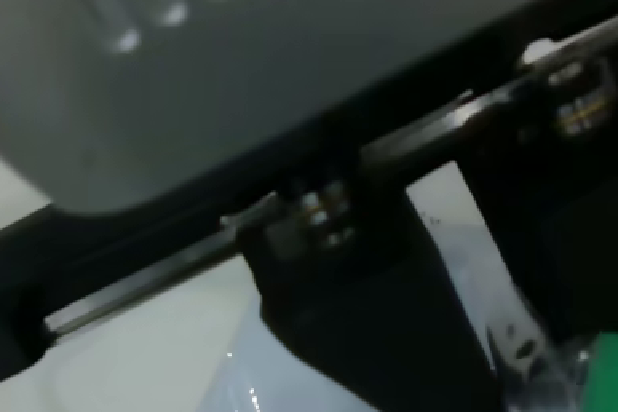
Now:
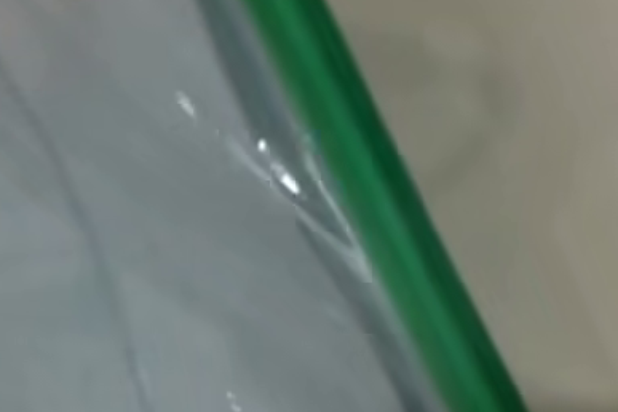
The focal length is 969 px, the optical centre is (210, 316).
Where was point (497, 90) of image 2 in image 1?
out of view
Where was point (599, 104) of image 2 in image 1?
out of view
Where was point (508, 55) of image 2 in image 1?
out of view
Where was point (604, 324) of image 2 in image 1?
out of view
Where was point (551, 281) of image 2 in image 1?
out of view
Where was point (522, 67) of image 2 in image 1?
out of view
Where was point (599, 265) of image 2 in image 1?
out of view
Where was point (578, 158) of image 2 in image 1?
out of view
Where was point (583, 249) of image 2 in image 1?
out of view
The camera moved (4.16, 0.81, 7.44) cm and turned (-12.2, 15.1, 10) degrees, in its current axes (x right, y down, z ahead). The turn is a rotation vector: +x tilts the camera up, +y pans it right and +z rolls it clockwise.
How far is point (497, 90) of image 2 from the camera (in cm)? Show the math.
In image 1: out of view, so can't triangulate
Estimated depth ≈ 16.8 cm
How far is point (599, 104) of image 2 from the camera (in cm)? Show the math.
In image 1: out of view, so can't triangulate
Estimated depth ≈ 16.5 cm
